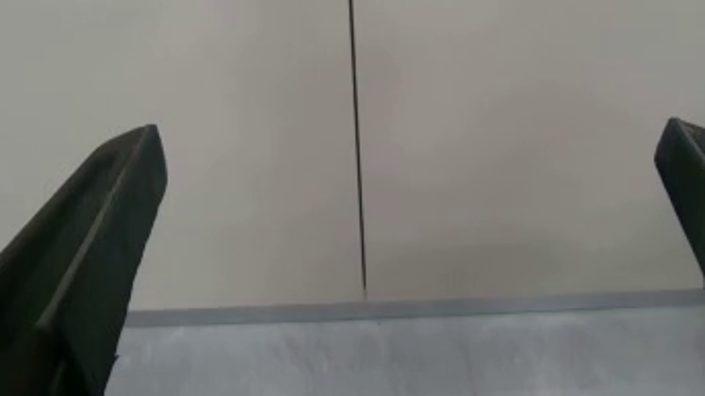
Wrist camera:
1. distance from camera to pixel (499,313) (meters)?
0.887
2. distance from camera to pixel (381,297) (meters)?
0.782
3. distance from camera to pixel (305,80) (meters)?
0.555
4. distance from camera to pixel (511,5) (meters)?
0.509
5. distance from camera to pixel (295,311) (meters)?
0.887
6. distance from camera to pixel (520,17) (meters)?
0.518
